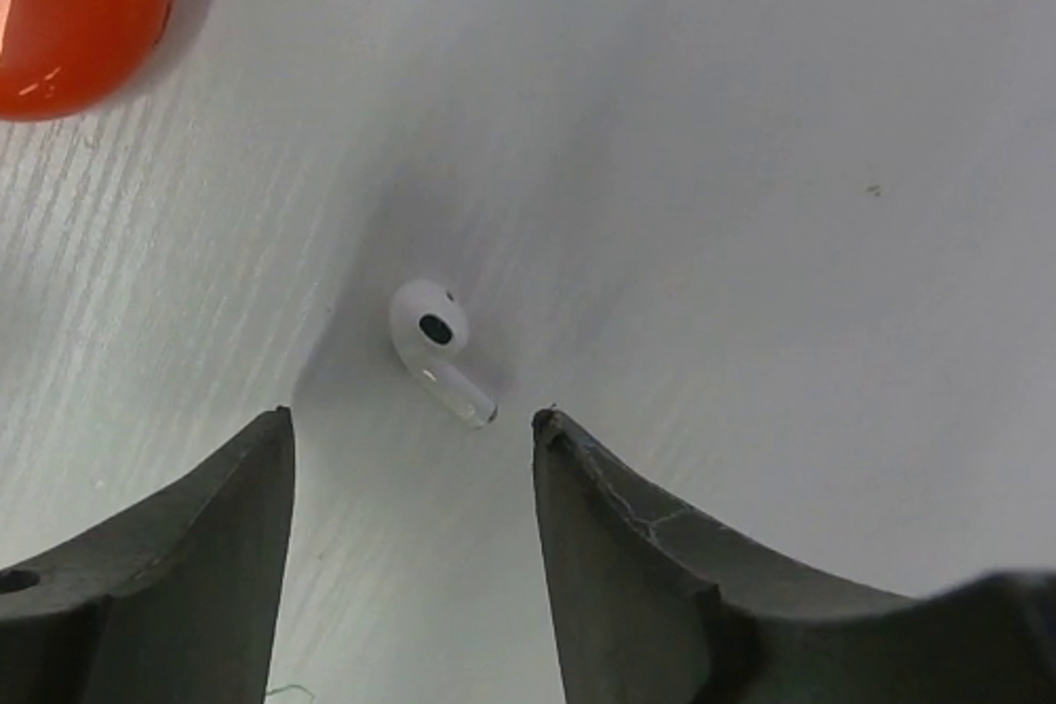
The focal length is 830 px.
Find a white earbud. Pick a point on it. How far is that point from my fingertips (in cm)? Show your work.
Where the fingertips would meet: pixel (413, 426), depth: about 14.9 cm
White earbud: pixel (431, 329), depth: about 14.1 cm
Forward = object depth - fingertip depth = 14.1 - 14.9 = -0.8 cm
Right of the fingertips: about 0.3 cm
Down from the fingertips: about -1.7 cm
Straight-line distance = sqrt(forward^2 + right^2 + down^2) = sqrt((-0.8)^2 + 0.3^2 + (-1.7)^2) = 1.9 cm
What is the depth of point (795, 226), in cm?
15.5
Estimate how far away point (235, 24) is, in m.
0.137
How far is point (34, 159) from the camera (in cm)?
14.1
